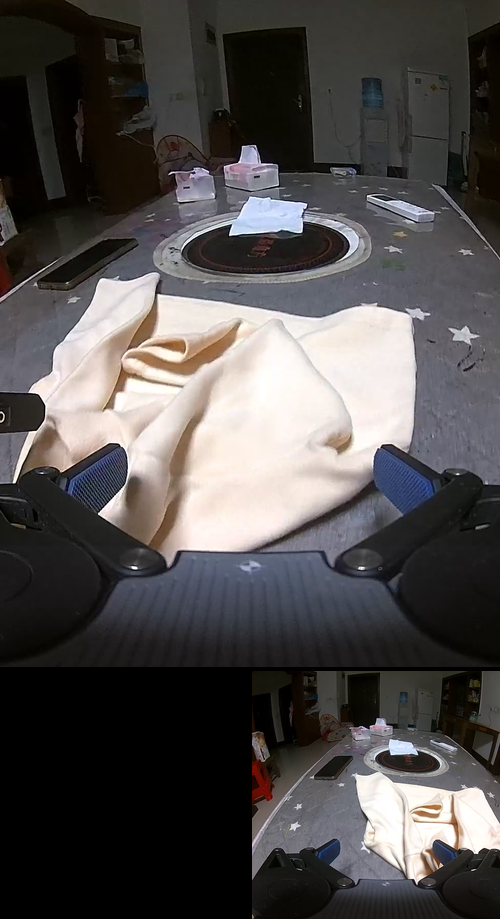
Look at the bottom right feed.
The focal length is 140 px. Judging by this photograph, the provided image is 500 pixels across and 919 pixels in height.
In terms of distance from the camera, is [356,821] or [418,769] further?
[418,769]

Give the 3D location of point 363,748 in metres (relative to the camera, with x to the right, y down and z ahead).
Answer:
(-0.057, -0.212, 0.628)

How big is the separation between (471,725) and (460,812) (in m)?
2.202

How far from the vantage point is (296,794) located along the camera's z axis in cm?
35.5

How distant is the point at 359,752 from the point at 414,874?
1.711ft

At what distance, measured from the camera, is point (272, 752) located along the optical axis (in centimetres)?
339.5

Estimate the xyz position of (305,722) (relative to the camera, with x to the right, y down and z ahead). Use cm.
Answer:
(-183.0, -188.8, 304.9)

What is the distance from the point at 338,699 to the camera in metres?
3.447

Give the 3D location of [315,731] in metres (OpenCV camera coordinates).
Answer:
(-1.745, -1.825, 3.567)

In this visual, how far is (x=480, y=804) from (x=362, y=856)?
0.289 m

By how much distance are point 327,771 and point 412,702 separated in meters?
4.783

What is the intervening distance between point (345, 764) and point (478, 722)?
287.5cm

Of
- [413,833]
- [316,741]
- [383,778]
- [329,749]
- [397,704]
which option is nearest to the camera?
[413,833]

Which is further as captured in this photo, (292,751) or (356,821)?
(292,751)

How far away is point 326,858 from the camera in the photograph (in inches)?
4.26

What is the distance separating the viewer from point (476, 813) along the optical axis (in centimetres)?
23.5

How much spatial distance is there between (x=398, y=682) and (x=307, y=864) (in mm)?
5187

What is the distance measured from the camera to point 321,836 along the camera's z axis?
0.241m

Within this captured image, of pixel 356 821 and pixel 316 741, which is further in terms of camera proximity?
pixel 316 741

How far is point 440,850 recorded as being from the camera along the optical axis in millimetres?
113

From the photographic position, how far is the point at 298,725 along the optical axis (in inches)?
119.60

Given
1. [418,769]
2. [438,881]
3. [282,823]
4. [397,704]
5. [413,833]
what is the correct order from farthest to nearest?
[397,704], [418,769], [282,823], [413,833], [438,881]

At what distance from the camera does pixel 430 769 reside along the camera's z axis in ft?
1.472
